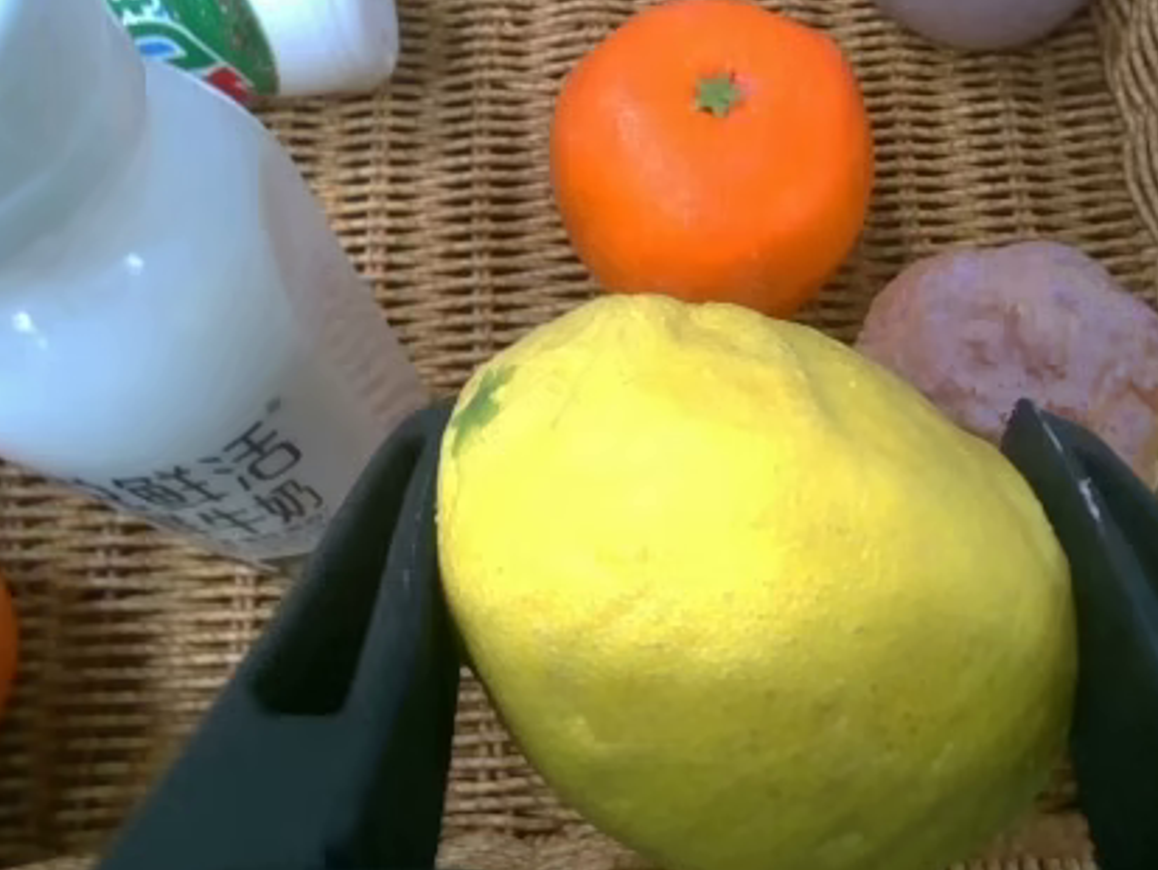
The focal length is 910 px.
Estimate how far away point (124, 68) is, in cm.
9.3
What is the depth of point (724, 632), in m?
0.08
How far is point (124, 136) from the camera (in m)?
0.09
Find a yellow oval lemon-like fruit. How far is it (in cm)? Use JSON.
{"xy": [755, 576], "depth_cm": 7.9}
